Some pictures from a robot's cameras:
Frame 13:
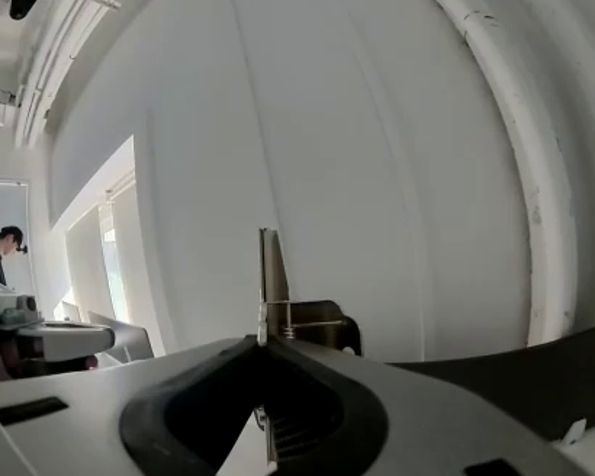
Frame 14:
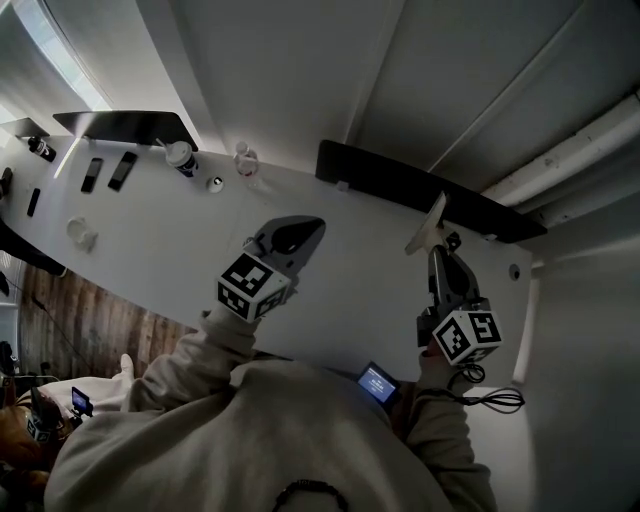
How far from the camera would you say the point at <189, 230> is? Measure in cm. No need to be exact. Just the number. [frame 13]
62
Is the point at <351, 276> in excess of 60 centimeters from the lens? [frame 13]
nope
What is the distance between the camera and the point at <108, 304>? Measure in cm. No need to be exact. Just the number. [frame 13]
121
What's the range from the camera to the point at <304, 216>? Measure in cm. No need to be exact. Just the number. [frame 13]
49
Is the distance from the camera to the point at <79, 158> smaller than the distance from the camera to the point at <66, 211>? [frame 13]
yep
